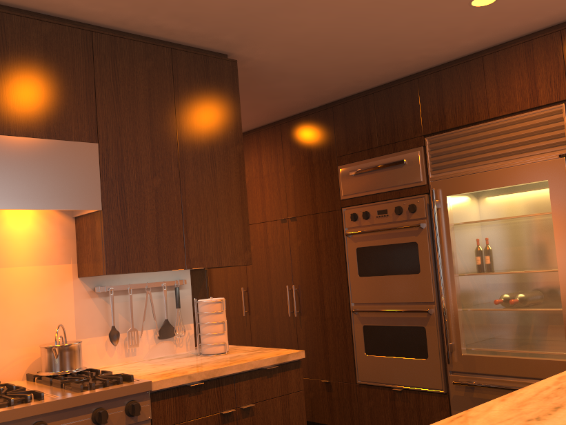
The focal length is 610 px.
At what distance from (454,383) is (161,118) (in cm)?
240

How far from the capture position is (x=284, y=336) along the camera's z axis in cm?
510

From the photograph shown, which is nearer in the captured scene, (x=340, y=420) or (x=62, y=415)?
(x=62, y=415)

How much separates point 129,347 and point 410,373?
1.98 meters

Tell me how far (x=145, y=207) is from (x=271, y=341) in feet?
8.32

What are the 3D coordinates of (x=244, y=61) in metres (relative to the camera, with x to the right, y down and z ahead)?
(-0.23, -0.90, 3.69)

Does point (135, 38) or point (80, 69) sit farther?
point (135, 38)

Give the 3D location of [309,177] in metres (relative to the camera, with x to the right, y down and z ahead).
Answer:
(0.21, -0.28, 4.89)

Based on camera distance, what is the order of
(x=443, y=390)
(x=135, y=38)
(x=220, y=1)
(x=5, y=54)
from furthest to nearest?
(x=443, y=390)
(x=135, y=38)
(x=220, y=1)
(x=5, y=54)

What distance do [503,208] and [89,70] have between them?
2459mm

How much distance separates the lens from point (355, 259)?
14.8 ft

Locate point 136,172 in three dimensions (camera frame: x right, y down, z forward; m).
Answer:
(-0.72, -0.20, 3.00)

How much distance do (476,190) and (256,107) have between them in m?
1.82

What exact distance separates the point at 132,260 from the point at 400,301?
6.69 feet

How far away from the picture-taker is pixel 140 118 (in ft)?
10.0

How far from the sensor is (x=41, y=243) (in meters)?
2.95

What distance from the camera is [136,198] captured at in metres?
2.99

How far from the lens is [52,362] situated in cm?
271

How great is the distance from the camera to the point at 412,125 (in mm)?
4165

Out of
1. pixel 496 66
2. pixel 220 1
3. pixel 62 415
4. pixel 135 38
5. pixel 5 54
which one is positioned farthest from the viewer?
pixel 496 66

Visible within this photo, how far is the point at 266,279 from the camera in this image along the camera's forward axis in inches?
207

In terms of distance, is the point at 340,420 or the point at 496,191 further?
the point at 340,420

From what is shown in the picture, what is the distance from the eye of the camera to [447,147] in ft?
13.0
